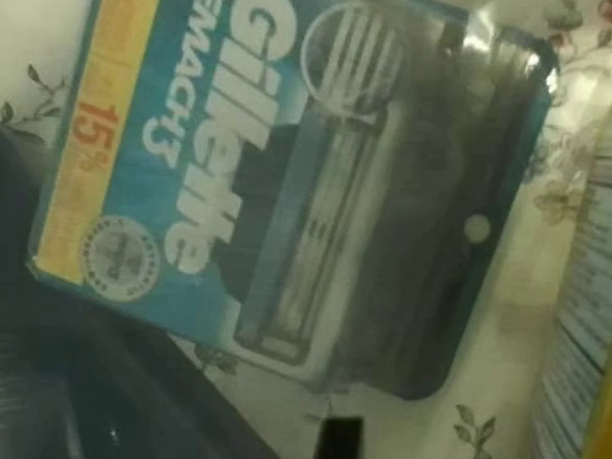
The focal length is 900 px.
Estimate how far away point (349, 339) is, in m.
0.218
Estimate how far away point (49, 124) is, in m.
0.260
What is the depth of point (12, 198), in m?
0.240
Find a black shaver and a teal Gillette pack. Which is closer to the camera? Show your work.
Black shaver: at (70, 439), depth ≈ 24.7 cm
Teal Gillette pack: at (306, 113), depth ≈ 20.6 cm
Depths: 20.6 < 24.7
Closer to the camera: teal Gillette pack
